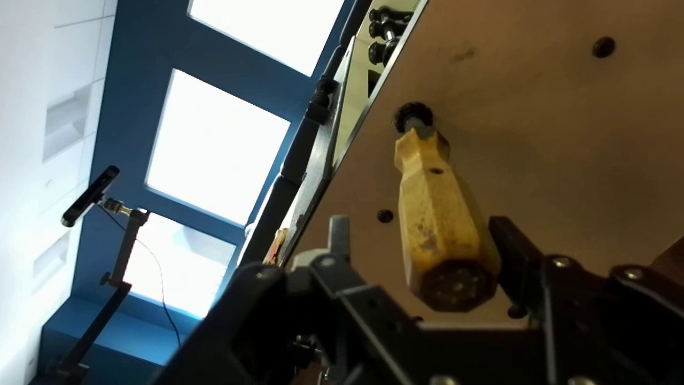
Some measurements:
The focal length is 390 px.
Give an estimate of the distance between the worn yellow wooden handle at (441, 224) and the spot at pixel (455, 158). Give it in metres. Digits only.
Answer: 0.2
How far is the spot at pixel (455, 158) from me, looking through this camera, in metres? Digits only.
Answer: 0.3
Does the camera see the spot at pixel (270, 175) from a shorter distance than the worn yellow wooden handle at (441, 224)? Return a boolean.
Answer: False
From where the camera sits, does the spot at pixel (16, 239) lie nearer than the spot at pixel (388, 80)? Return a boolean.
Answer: False
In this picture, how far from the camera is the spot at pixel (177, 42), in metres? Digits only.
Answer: 4.0
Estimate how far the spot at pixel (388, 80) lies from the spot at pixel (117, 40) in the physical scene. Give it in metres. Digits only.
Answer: 4.6
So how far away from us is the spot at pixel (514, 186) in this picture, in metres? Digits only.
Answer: 0.3
